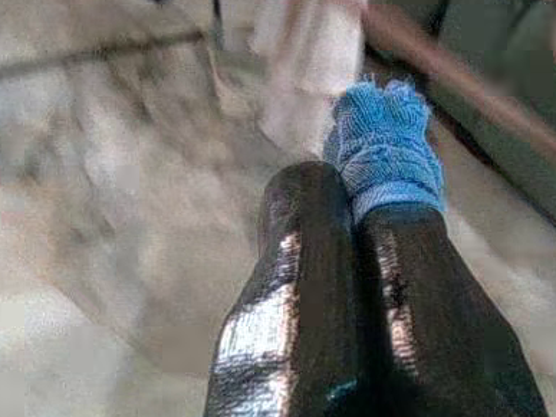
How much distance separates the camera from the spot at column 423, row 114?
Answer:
96 millimeters.
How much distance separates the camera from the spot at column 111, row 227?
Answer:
952 millimeters.
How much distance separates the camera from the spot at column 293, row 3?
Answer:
793 millimeters.
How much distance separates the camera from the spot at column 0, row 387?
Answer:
775 millimeters.
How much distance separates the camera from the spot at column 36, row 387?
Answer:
785 millimeters.
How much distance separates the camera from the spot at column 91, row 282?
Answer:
890 millimeters.
